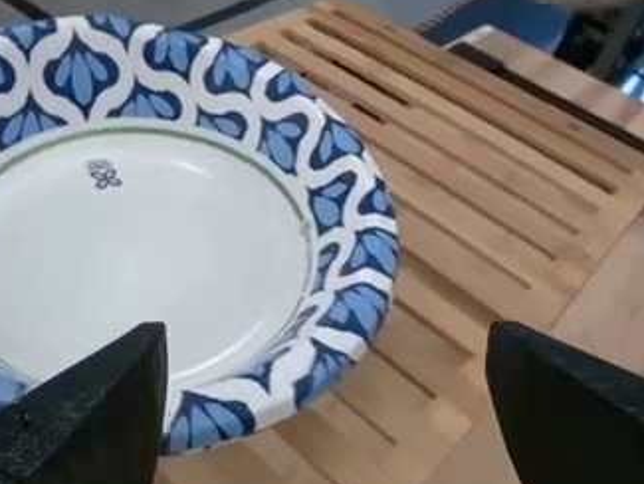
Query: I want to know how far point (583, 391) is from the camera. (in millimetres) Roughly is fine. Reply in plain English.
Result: Maybe 82 mm.
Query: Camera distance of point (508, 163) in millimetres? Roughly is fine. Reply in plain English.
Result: 367 mm.
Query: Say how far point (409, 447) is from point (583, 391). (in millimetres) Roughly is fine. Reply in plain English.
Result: Roughly 159 mm.
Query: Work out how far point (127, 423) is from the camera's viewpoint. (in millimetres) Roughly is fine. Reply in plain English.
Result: Roughly 82 mm from the viewpoint.
